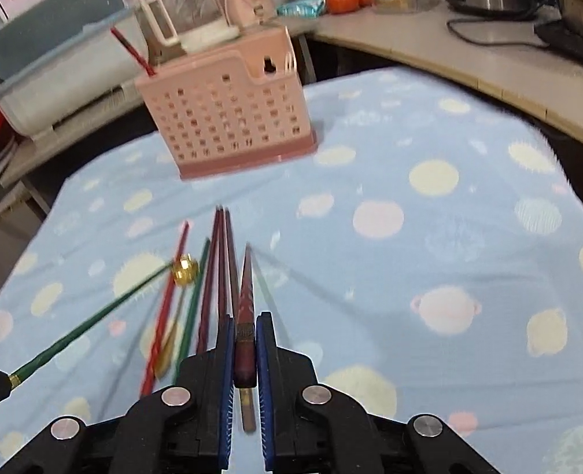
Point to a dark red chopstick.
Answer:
(246, 301)

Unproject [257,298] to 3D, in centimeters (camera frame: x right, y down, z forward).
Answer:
(-2.7, 5.1, 29.0)

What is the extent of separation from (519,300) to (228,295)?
236 millimetres

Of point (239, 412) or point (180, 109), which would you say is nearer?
point (239, 412)

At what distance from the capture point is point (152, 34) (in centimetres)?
75.0

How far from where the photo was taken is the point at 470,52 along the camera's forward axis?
19.11 inches

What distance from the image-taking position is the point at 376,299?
0.262 m

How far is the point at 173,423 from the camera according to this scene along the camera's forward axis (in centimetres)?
6.6

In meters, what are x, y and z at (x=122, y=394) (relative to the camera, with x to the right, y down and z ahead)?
(-0.133, 0.129, 0.247)

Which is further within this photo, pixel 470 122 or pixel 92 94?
pixel 92 94

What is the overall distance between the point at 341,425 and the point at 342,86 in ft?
1.892

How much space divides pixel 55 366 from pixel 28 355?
55 mm

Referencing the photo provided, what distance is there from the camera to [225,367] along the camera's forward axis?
0.087 metres

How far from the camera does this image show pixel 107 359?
276 mm

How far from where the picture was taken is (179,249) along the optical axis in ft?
1.178

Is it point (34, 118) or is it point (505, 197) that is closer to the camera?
point (505, 197)

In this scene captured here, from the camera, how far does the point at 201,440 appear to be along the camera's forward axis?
2.50 inches

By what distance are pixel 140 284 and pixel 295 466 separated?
12.31 inches
